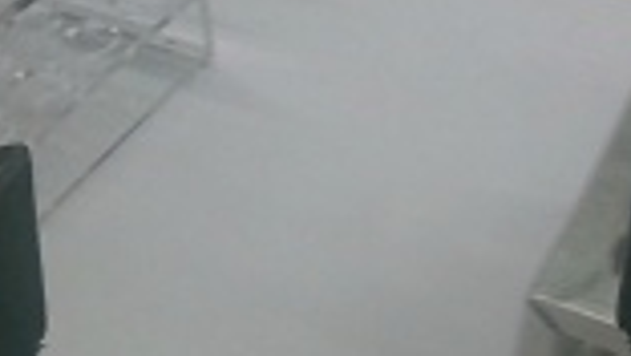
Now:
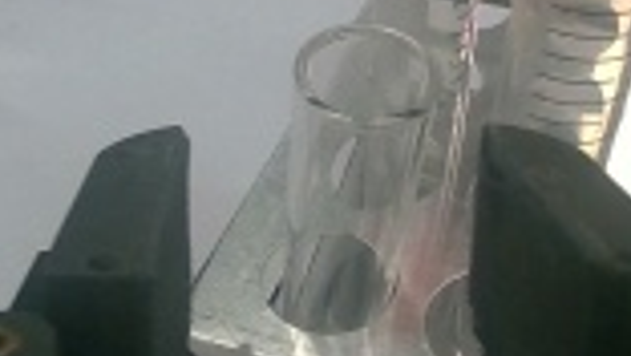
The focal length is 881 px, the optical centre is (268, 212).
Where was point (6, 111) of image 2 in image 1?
[262, 101]
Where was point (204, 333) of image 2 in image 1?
[564, 302]
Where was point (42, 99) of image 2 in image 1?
[294, 92]
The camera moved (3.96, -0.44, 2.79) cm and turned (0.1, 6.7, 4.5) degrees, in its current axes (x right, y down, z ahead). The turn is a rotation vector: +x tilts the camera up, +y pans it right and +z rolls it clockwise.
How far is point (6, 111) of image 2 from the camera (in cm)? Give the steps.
Same point in image 1: (262, 101)
Lens distortion: small
With the camera's turn undone = (262, 101) rotated by (-0.1, -6.7, -4.5) degrees = (150, 107)
Parallax in x = 150 - 6 = 144 px
Pixels from centre = 150 - 268 = -118 px
Depth = (focal length × move right - pixels from centre × move ahead) / parallax = (881 × 3.96 - (-118) × 2.79) / 144 = (3488.76 - (-329.22)) / 144 = 3817.98 / 144 = 26.5 cm
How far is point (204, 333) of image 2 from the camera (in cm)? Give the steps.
Same point in image 1: (564, 302)
Lens distortion: small
With the camera's turn undone = (564, 302) rotated by (-0.1, -6.7, -4.5) degrees = (459, 282)
Parallax in x = 459 - 204 = 255 px
Pixels from centre = 459 - 268 = 191 px
Depth = (focal length × move right - pixels from centre × move ahead) / parallax = (881 × 3.96 - 191 × 2.79) / 255 = (3488.76 - 532.89) / 255 = 2955.87 / 255 = 11.6 cm
